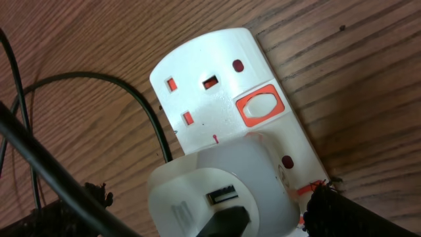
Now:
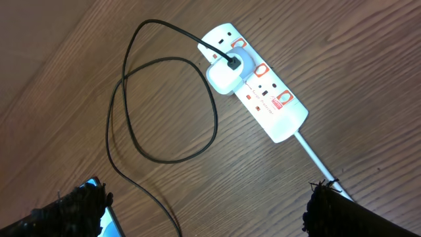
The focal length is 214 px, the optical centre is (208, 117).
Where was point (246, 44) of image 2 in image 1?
[281, 107]
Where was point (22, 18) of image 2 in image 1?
out of view
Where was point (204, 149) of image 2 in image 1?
out of view
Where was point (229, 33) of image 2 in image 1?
[237, 65]
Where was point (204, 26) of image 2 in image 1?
[183, 15]
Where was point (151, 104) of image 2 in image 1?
[70, 155]
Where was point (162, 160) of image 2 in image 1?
out of view
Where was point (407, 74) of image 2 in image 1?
out of view
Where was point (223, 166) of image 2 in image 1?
out of view
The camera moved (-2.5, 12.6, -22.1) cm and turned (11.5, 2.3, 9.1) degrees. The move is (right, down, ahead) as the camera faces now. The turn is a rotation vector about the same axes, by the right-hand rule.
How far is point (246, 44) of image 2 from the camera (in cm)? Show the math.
Match in image 1: (281, 107)
Lens distortion: small
Corrected for the turn = (281, 107) rotated by (-11.5, -2.3, -9.1) degrees = (273, 139)
Shift in y = 139 - 44 = 95 px
Pixels from centre = 139 - 117 = 22 px
Depth = (focal length * move down - pixels from centre * move ahead) / shift = (214 * 12.6 - 22 * (-22.1)) / 95 = (2696.4 - (-486.2)) / 95 = 3182.6 / 95 = 33.5 cm
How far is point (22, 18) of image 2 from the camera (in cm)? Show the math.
Match in image 1: out of view, so can't triangulate
Estimated depth ≈ 41.4 cm
